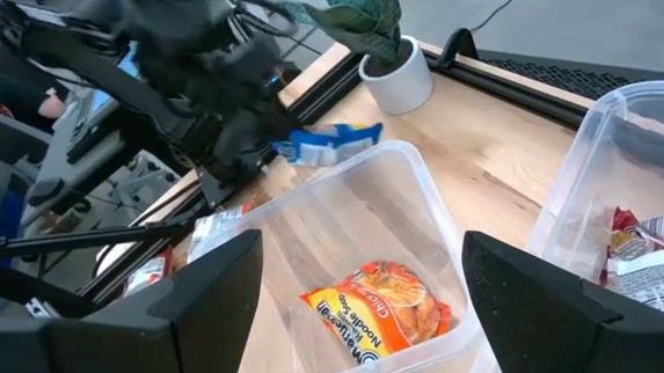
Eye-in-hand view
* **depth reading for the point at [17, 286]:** 0.594m
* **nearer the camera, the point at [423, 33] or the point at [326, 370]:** the point at [326, 370]
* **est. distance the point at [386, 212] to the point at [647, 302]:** 0.278m
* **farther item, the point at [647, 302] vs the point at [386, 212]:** the point at [386, 212]
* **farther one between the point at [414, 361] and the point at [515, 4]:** the point at [515, 4]
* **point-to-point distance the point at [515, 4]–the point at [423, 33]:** 0.514m
